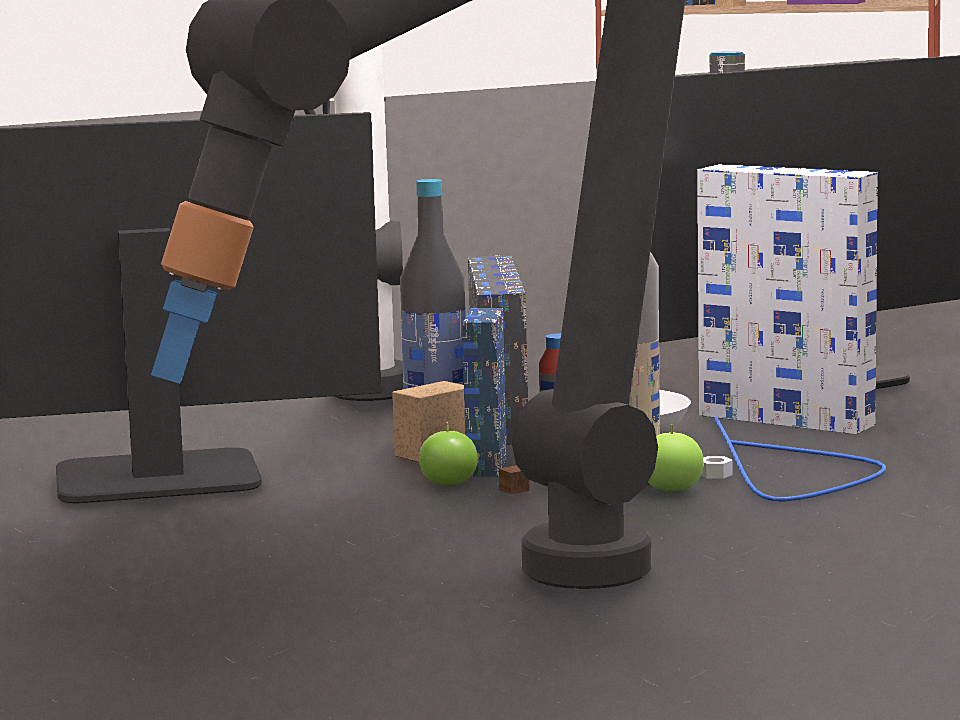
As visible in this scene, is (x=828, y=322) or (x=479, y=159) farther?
(x=479, y=159)

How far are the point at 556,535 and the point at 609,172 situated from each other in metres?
0.34

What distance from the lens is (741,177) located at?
2634mm

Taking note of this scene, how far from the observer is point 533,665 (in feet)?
6.06

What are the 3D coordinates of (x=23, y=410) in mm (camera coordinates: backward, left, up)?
(-2445, 497, -55)

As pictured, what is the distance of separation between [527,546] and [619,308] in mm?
237

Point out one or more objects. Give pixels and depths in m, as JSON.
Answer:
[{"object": "cube", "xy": [512, 480], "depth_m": 2.383}, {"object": "monitor", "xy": [115, 287], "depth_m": 2.439}]

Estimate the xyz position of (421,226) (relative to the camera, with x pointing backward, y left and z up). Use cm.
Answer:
(-262.0, 6.8, 15.6)

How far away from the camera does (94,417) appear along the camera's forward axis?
2.81m

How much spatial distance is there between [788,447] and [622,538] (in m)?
0.51

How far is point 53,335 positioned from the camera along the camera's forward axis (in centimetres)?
243.6

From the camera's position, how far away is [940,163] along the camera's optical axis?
2.95m

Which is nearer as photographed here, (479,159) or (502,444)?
(502,444)

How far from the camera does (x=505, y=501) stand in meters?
2.36

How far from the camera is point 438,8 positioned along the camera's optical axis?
6.110ft

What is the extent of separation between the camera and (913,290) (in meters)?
2.96

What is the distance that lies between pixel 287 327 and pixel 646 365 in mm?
405

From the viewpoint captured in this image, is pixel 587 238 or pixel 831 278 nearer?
pixel 587 238
